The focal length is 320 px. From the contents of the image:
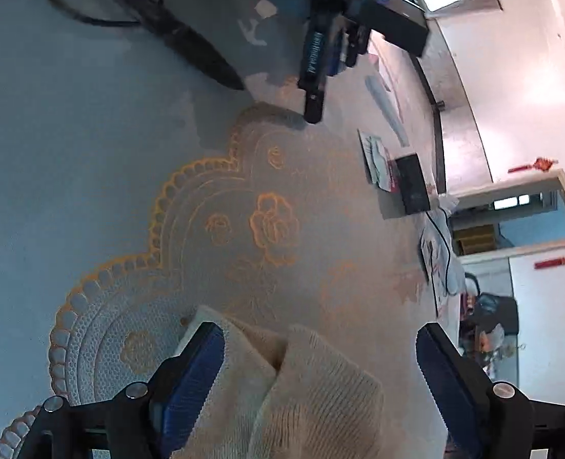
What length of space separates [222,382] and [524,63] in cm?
644.8

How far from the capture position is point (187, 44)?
0.17m

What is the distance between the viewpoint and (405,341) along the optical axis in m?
0.38

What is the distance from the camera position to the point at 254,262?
0.652 feet

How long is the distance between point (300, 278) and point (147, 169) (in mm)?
135

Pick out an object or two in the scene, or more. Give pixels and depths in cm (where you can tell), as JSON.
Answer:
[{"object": "white tablecloth", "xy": [38, 180]}, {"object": "black box", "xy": [411, 183], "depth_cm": 48.0}, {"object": "cream knitted garment", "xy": [314, 422]}]

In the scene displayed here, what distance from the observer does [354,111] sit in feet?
1.30

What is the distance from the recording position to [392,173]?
460 millimetres

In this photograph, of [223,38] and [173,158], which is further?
[223,38]

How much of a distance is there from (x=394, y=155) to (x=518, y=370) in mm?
3278

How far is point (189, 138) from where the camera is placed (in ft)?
0.58

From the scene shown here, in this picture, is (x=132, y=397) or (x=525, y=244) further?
(x=525, y=244)

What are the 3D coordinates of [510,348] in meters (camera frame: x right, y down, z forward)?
(2.414, 1.281, 2.546)

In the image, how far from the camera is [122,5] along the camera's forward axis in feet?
0.46

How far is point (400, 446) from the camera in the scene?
0.32 meters

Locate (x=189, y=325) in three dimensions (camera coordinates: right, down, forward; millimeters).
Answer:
(-48, 48, 151)

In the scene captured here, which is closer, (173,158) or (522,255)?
(173,158)

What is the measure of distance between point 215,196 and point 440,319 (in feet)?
1.83
